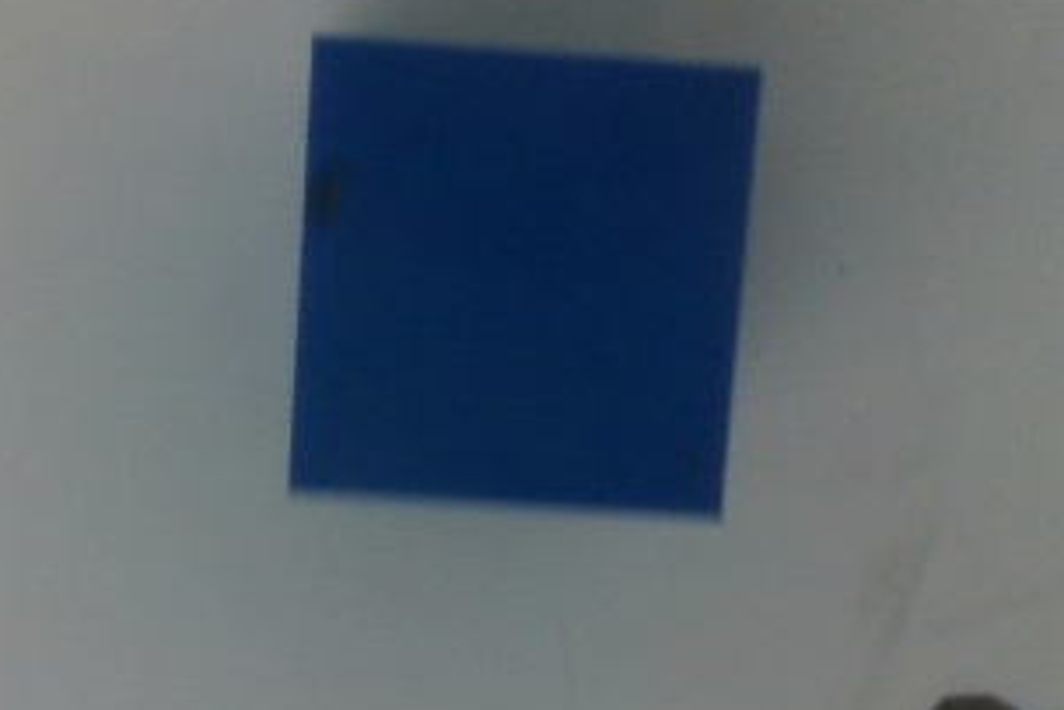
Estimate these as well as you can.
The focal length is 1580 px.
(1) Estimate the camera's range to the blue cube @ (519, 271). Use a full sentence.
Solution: From where the picture was taken, the blue cube @ (519, 271) is about 17.0 cm away.
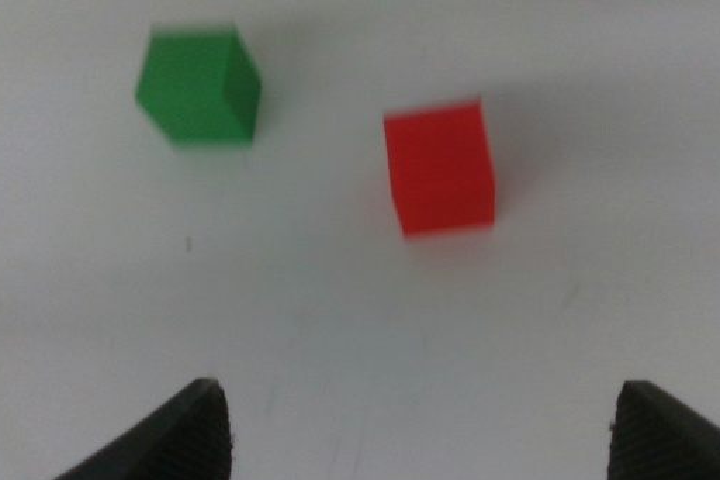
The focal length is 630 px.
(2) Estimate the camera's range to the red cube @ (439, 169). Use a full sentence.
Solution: From where the picture was taken, the red cube @ (439, 169) is about 29.8 cm away.
